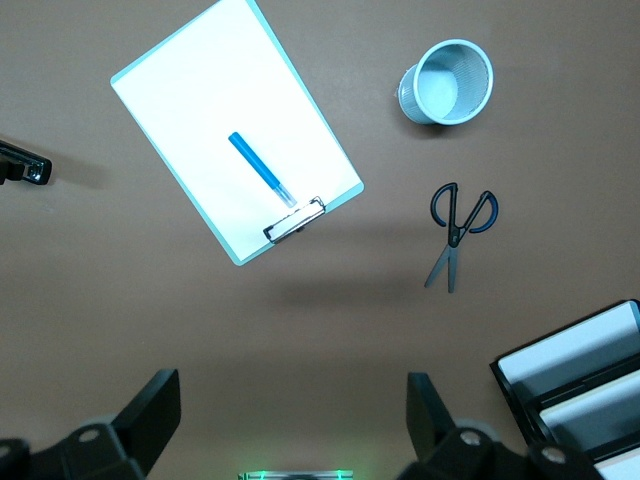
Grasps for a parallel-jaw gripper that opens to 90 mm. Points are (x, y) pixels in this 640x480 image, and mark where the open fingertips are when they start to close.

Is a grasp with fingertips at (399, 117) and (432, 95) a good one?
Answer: Yes

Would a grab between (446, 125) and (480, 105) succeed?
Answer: No

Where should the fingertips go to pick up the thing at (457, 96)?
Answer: [[403, 69], [445, 133]]

